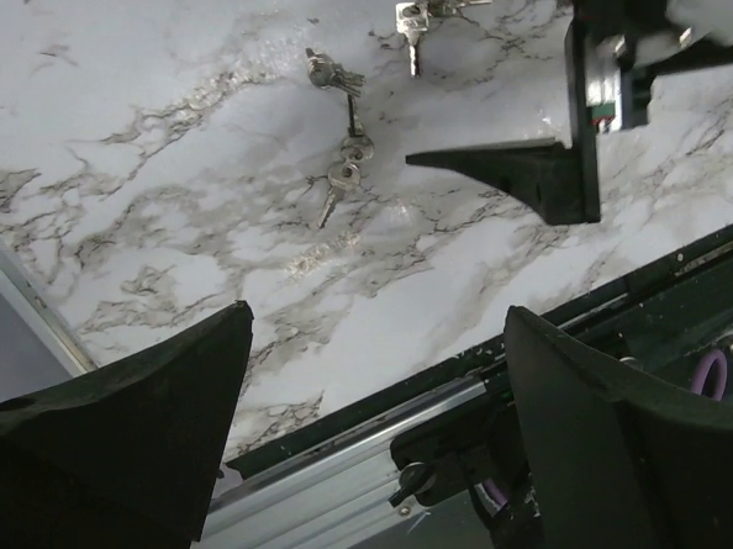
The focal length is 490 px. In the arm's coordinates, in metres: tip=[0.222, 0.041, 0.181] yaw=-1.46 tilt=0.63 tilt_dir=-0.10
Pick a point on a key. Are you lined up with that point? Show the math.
Key: pixel (412, 19)
Going straight down, the gripper lands at: (349, 220)
Gap right in the image ≈ 0.039 m
Gap up in the image ≈ 0.119 m
Image right, in the arm's axes = (cos(yaw), sin(yaw)) = (cos(-1.46), sin(-1.46)) = (0.111, -0.994)
Image up, in the arm's axes = (-sin(yaw), cos(yaw)) = (0.994, 0.111)
Move = gap right · image right + gap up · image up = 0.039 · (0.111, -0.994) + 0.119 · (0.994, 0.111) = (0.123, -0.026) m
Target = tip + move = (0.222, 0.041) + (0.123, -0.026) = (0.345, 0.015) m
Distance to move = √(0.123² + (-0.026)²) = 0.126 m
Lined up (within 0.02 m)? 0.126 ≥ 0.02, so no
